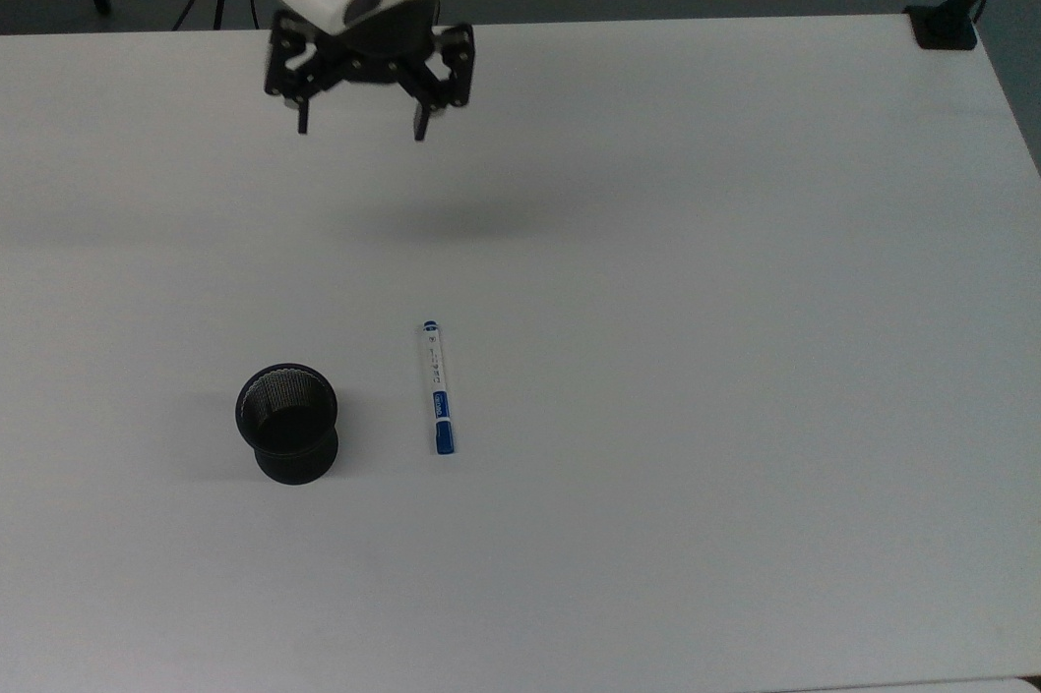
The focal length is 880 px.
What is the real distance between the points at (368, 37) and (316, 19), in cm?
7.3
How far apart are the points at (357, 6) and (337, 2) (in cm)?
1.7
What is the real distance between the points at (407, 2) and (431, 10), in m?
0.026
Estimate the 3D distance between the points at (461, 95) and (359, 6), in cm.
16.5
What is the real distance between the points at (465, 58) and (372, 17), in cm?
9.2
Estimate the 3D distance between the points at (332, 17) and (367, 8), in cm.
3.0
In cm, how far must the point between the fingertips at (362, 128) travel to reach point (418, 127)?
4.5
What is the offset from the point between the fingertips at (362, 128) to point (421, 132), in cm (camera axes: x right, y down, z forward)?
4.7, 0.5, -0.9
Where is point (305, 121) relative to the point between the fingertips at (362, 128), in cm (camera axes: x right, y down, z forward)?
-4.2, 0.2, -2.7
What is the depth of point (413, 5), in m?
0.547
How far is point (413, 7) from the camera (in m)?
0.550
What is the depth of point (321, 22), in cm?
49.9
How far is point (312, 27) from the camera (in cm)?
60.6
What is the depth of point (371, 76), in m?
0.632
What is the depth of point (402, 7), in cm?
54.6
